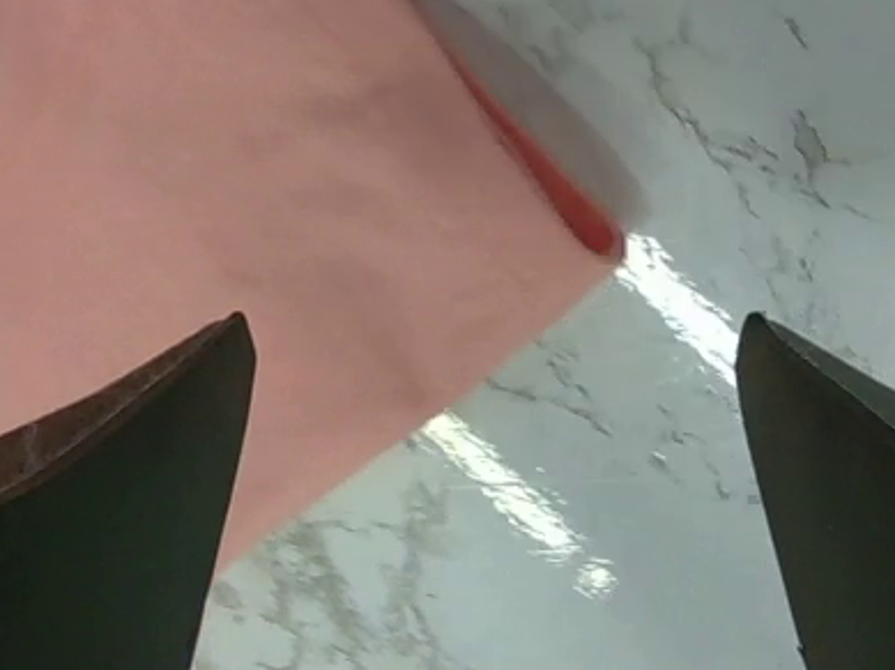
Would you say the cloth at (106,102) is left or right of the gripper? left
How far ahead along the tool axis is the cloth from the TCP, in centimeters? 8.6
